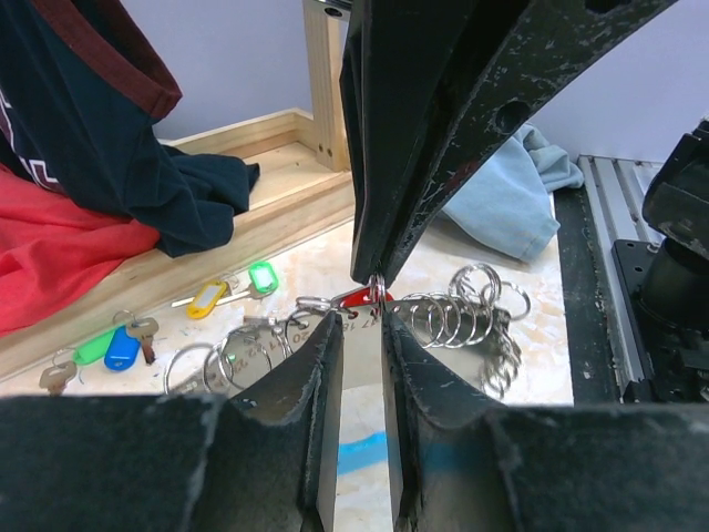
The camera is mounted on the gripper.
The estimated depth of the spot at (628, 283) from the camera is 15.2 inches.
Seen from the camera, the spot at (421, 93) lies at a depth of 3.8 inches.
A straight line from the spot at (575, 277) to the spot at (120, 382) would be 16.4 inches long.
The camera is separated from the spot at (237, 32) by 24.9 inches.
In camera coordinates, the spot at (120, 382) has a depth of 12.7 inches.
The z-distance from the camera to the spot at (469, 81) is 3.7 inches.
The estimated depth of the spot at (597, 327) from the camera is 14.9 inches.
